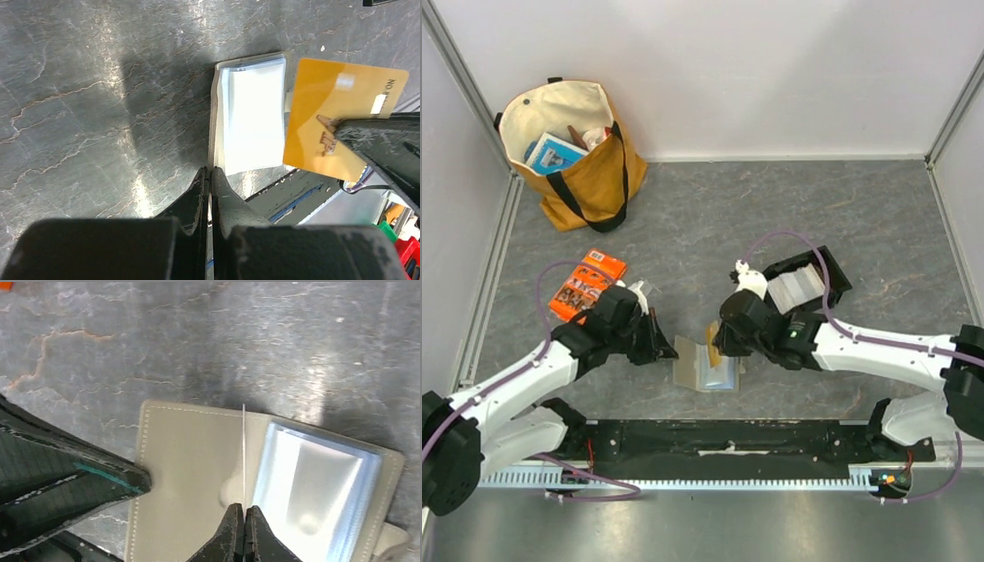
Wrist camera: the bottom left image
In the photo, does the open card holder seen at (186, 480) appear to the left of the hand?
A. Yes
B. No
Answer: A.
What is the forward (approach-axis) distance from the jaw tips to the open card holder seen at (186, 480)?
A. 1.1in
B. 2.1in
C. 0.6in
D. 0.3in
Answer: B.
